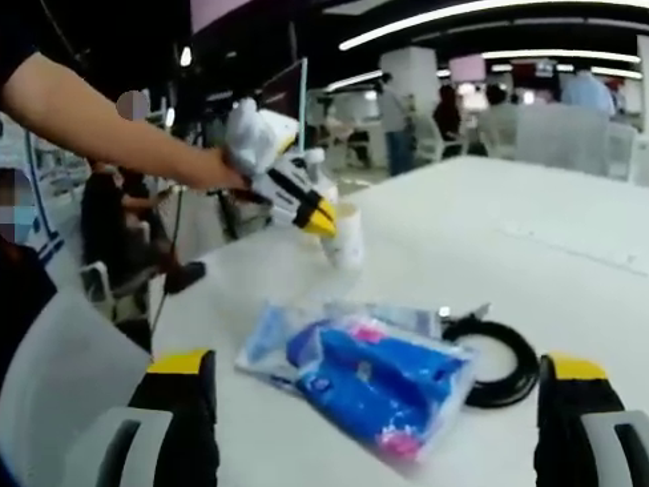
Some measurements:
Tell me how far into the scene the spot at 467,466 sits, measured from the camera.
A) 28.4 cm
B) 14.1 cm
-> B
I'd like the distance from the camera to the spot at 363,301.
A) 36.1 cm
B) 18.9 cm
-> A
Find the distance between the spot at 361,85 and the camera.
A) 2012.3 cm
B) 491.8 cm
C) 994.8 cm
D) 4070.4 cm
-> B
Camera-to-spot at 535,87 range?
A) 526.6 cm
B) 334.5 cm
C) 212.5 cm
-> C
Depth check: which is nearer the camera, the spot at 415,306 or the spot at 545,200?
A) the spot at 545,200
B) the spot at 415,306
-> B
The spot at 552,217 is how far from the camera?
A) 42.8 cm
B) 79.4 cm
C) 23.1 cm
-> A
